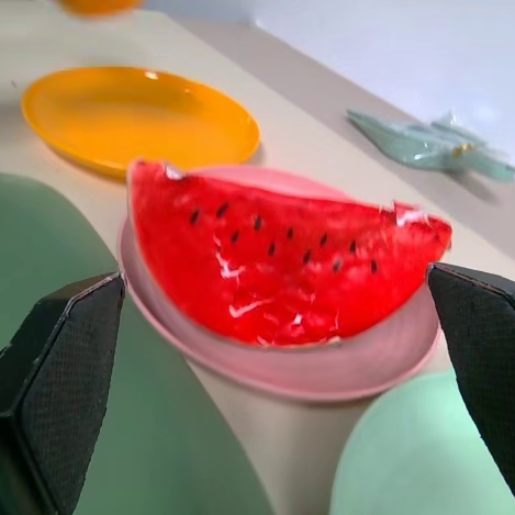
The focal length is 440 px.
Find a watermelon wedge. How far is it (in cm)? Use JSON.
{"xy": [268, 268], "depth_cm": 21.9}
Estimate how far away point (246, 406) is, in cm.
20.3
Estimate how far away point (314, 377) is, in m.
0.22
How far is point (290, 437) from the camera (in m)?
0.20
